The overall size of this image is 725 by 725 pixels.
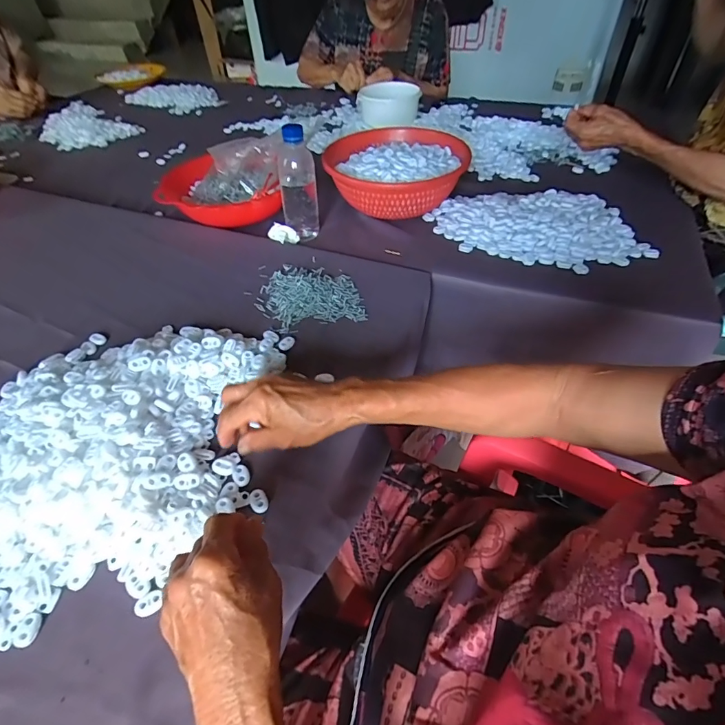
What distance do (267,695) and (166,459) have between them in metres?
0.235

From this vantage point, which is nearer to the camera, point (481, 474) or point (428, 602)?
point (428, 602)

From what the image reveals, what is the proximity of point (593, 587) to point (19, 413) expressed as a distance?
526 mm

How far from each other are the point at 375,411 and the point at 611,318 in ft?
1.409

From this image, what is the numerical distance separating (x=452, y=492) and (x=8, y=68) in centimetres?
185.6

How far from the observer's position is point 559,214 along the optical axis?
0.704 m

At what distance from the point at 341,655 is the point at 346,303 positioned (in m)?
0.411

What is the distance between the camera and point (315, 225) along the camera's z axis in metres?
0.764

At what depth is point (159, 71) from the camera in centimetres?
152.2

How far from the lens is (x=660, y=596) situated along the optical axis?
21.1 cm

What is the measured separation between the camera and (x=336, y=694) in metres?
0.369

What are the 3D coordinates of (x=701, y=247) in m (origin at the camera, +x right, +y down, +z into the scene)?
(0.579, -0.195, 0.715)

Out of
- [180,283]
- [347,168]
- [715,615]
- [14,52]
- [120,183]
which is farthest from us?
[14,52]

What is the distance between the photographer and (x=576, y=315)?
61.9 cm

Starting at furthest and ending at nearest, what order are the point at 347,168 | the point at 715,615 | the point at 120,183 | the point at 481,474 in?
the point at 120,183, the point at 347,168, the point at 481,474, the point at 715,615

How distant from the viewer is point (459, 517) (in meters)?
0.452

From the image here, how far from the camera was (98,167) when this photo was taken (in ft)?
3.343

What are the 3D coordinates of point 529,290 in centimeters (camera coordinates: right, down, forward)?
(24.7, -10.6, 62.0)

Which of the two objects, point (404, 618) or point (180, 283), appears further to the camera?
point (180, 283)

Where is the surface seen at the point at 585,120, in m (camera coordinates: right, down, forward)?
(0.402, -0.436, 0.756)

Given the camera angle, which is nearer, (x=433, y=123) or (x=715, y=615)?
(x=715, y=615)

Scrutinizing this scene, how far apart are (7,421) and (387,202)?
1.950 ft

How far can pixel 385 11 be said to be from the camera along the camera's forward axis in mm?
1126
